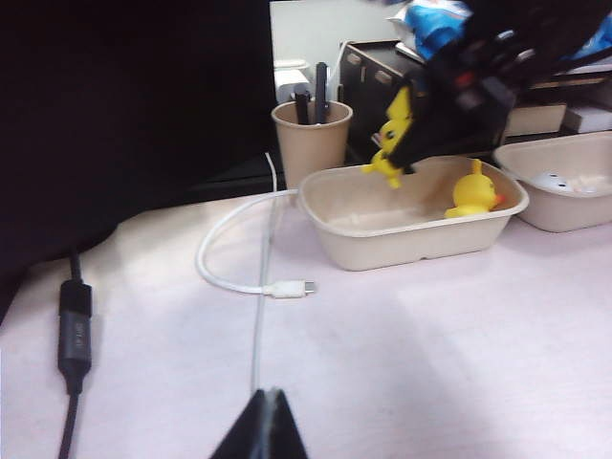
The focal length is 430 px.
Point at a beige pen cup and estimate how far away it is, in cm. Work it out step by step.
Position in the image: (311, 147)
Edge pixels: (280, 147), (347, 133)
Apparent span = √((347 - 280)² + (147 - 133)²) = 68 px
Real span ≈ 6.4 cm
Depth = focal length · real span / apparent span = 430 · 6.4 / 68 = 40.5 cm
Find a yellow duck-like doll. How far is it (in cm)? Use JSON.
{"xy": [474, 196], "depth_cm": 37.0}
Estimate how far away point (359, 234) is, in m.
0.310
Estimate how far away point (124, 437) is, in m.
0.235
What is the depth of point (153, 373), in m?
0.270
